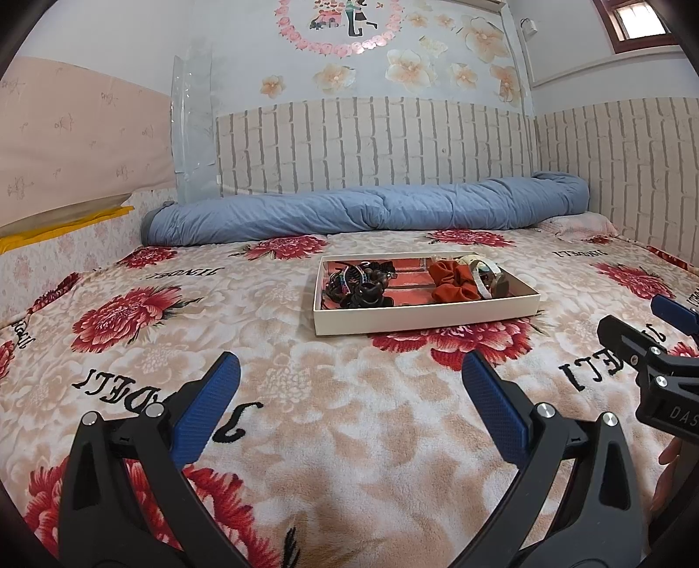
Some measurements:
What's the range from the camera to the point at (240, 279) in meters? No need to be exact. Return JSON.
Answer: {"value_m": 0.54}
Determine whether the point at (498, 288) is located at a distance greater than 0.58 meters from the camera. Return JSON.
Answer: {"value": false}
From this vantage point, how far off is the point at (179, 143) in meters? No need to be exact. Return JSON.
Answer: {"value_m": 1.11}
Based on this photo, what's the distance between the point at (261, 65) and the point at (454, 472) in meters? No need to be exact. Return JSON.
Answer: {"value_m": 1.63}
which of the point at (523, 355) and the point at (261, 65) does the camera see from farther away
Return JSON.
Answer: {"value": "point at (261, 65)"}
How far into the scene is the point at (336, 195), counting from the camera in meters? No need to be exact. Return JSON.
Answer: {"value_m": 0.95}
